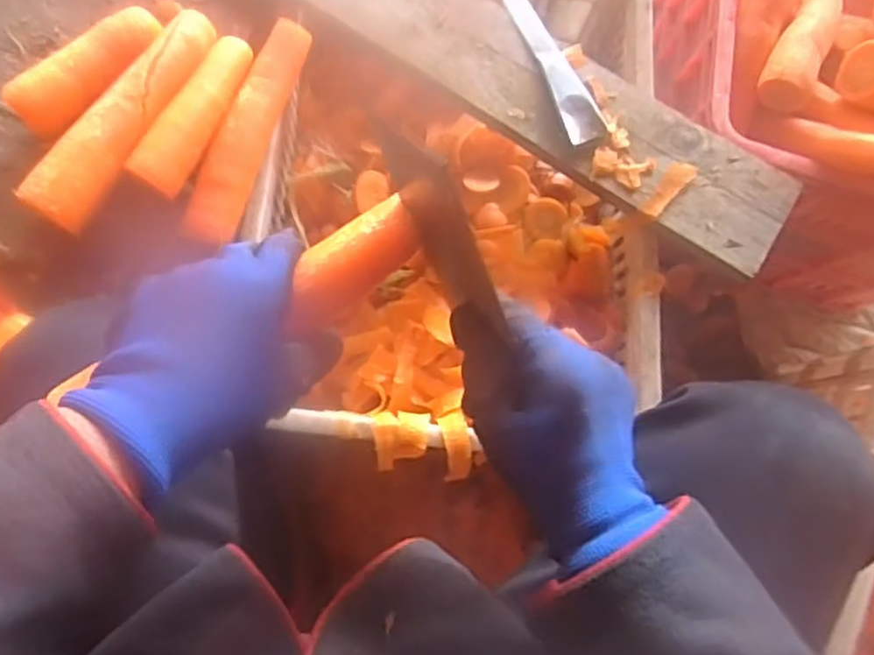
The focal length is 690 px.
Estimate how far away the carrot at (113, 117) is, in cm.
57.2
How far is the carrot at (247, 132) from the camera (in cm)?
58.4
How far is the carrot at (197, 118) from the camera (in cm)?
58.0
